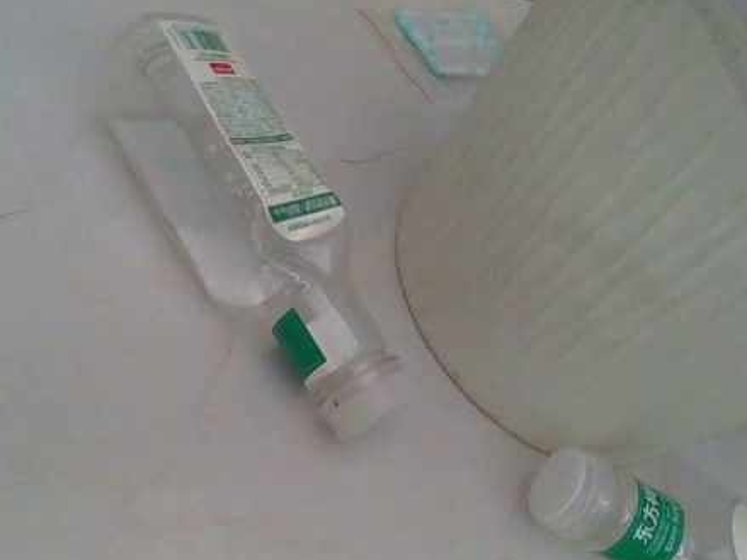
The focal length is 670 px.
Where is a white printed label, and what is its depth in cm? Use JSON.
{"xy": [303, 206], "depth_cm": 28.6}
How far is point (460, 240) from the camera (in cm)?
31.6
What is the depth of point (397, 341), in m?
0.347
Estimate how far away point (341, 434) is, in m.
0.288
